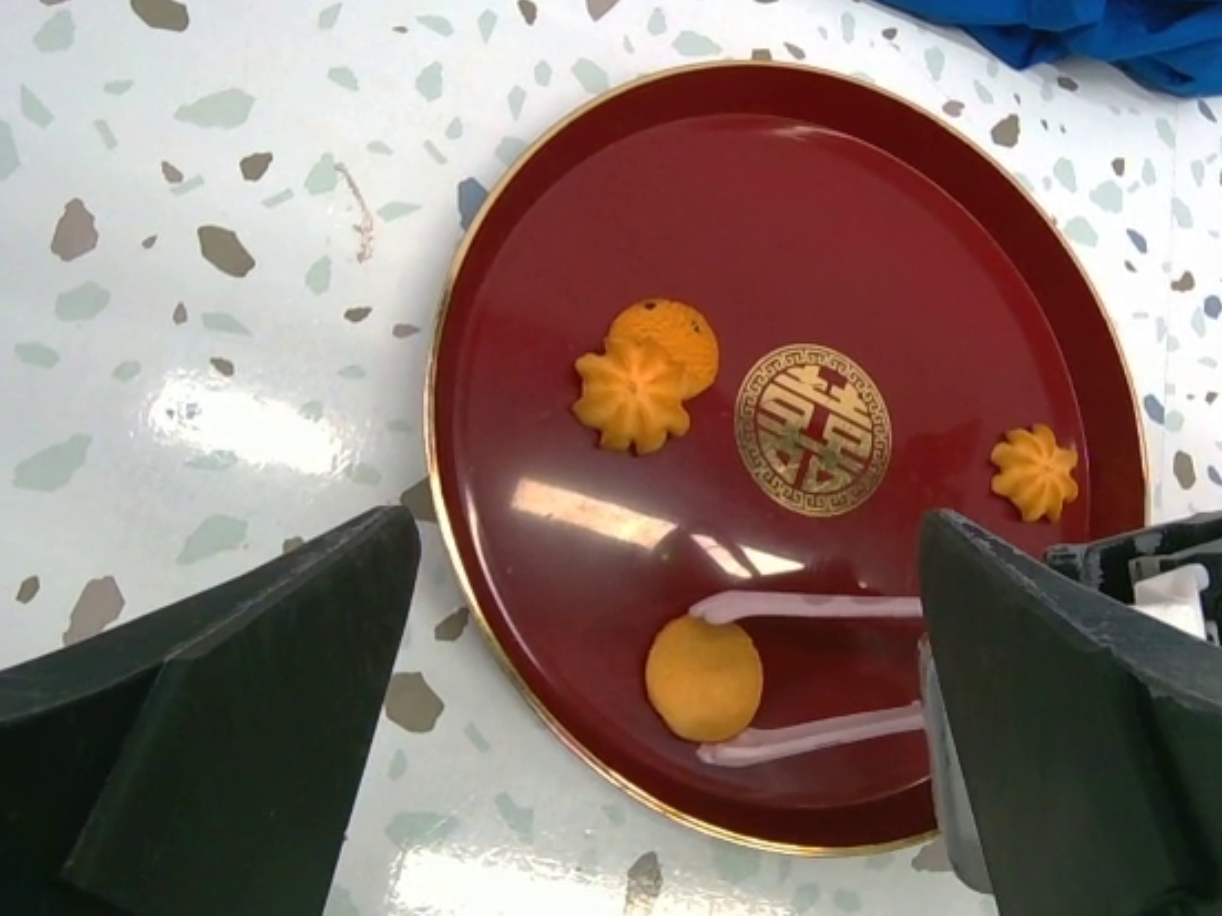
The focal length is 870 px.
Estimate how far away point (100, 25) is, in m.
0.290
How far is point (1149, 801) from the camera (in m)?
0.075
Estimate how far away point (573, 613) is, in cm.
29.4
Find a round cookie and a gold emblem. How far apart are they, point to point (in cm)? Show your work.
Round cookie: at (706, 666), depth ≈ 29.8 cm
Gold emblem: at (810, 418), depth ≈ 34.7 cm
Difference across the image ≈ 9.4 cm
Depth difference = 34.7 - 29.8 = 4.9 cm
Total distance = √(difference across the image² + depth difference²) = √(9.4² + 4.9²) = 10.6 cm
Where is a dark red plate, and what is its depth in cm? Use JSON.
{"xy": [790, 200], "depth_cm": 37.1}
